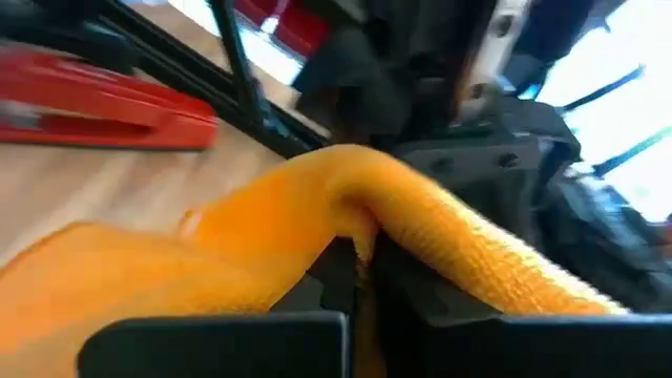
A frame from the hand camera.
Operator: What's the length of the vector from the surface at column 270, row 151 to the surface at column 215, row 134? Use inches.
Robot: 2.6 in
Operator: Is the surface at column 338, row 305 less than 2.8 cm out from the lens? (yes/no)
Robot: No
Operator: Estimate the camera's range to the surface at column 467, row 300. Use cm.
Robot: 6.5 cm
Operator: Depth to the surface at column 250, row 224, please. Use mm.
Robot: 112 mm
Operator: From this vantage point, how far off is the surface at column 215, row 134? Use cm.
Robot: 36.6 cm
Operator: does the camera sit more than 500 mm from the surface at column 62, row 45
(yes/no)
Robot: No
